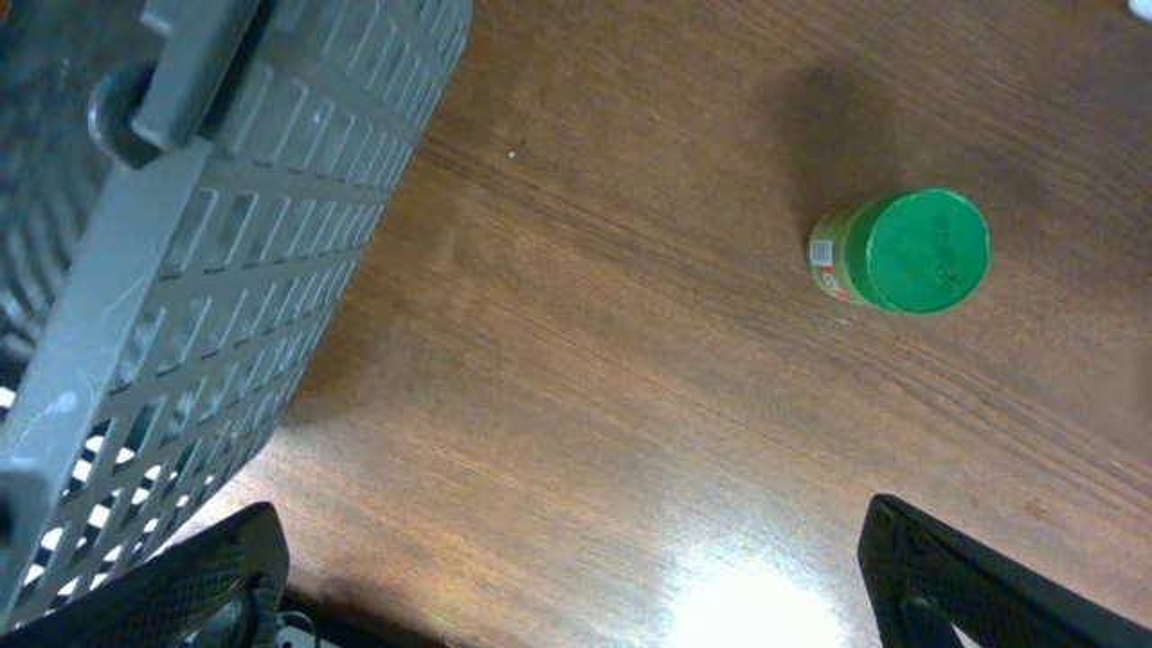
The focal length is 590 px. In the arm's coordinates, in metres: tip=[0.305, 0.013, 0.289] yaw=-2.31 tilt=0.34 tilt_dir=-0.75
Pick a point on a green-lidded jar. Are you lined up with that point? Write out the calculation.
Green-lidded jar: at (902, 251)
Spot straight below the gripper: (577, 325)
Error right in the picture ≈ 0.170 m
Error up in the picture ≈ 0.051 m
Picture right, in the arm's axes = (cos(yaw), sin(yaw)) = (cos(-2.31), sin(-2.31)) = (-0.674, -0.739)
Picture up, in the arm's axes = (-sin(yaw), cos(yaw)) = (0.739, -0.674)
Move = error right × picture right + error up × picture up = 0.170 × (-0.674, -0.739) + 0.051 × (0.739, -0.674) = (-0.077, -0.160) m
Goal = tip + move = (0.305, 0.013) + (-0.077, -0.160) = (0.228, -0.147) m
Distance to move = √((-0.077)² + (-0.160)²) = 0.178 m
Lined up (within 0.02 m)? 0.178 ≥ 0.02, so no
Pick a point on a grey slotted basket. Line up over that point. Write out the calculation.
Grey slotted basket: at (229, 231)
Spot straight below the gripper: (577, 325)
Error right in the picture ≈ -0.110 m
Error up in the picture ≈ 0.053 m
Picture right, in the arm's axes = (cos(yaw), sin(yaw)) = (cos(-2.31), sin(-2.31)) = (-0.674, -0.739)
Picture up, in the arm's axes = (-sin(yaw), cos(yaw)) = (0.739, -0.674)
Move = error right × picture right + error up × picture up = -0.110 × (-0.674, -0.739) + 0.053 × (0.739, -0.674) = (0.113, 0.046) m
Goal = tip + move = (0.305, 0.013) + (0.113, 0.046) = (0.418, 0.059) m
Distance to move = √(0.113² + 0.046²) = 0.122 m
Lined up before the move (within 0.02 m)? 0.122 ≥ 0.02, so no
